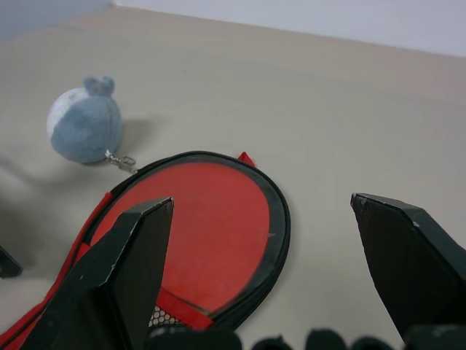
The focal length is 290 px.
- estimated width of the plush at pixel (84,127): 0.070m
- camera range to the plush at pixel (84,127): 0.291m
